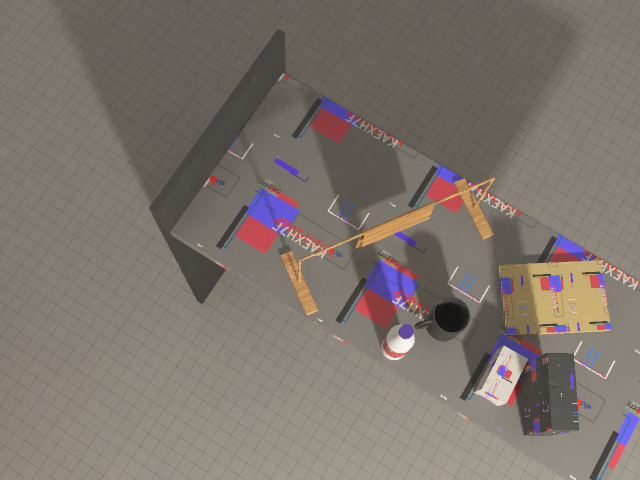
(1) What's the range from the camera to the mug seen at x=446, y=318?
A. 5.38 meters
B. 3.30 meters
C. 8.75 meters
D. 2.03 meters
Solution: D.
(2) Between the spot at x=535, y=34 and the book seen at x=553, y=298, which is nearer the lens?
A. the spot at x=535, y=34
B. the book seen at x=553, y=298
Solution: B.
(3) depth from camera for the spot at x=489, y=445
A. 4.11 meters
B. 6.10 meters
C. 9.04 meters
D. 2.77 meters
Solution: D.
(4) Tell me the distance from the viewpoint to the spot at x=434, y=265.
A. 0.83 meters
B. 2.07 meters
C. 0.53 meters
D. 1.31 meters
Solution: B.
